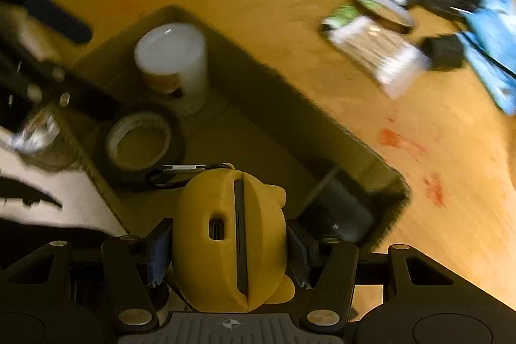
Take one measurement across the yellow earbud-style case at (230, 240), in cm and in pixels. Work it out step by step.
Actual size ≈ 4.0 cm
Opposite edges: (172, 240), (286, 240)
Size in pixels = 286 - 172 = 114 px
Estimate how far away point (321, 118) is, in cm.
19.2
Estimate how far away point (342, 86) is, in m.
0.290
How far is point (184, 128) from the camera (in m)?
0.263
